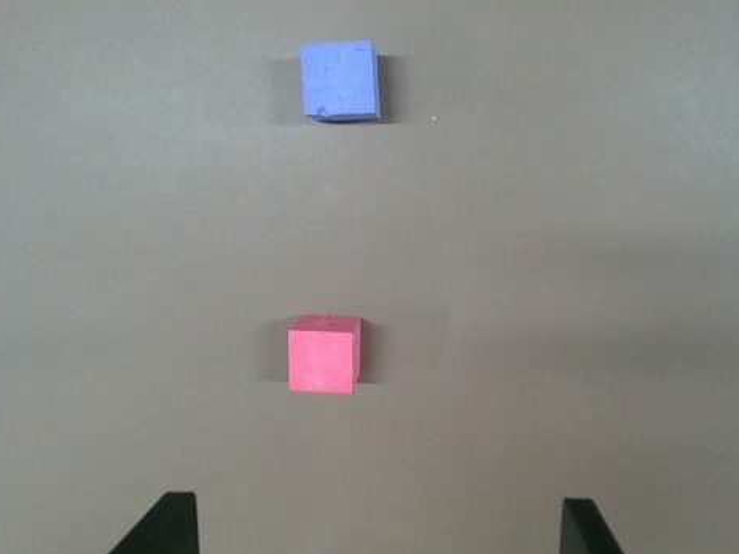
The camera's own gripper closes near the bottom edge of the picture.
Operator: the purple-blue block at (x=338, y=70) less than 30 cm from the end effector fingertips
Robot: no
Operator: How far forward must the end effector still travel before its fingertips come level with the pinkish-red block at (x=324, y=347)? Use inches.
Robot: 15.8
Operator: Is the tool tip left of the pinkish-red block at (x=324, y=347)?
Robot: no
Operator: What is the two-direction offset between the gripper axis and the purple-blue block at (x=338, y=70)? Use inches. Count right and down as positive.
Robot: -2.3, -8.8
